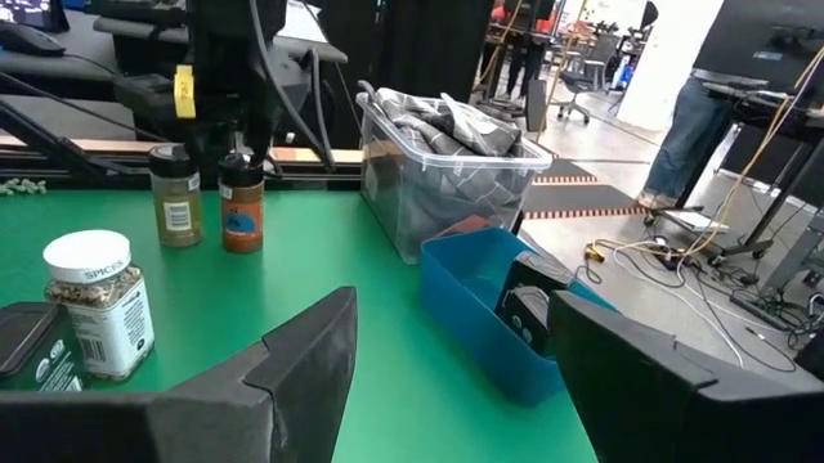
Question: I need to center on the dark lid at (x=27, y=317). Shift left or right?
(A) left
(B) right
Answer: A

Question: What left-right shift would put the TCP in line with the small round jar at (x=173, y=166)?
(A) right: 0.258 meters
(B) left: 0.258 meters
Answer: B

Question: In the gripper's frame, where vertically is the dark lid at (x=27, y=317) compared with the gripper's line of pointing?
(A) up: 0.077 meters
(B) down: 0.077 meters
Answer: B

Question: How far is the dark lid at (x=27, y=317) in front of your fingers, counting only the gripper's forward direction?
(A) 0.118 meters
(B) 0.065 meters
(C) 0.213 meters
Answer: A

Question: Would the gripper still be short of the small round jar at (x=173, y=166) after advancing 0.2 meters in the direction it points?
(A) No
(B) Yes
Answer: B

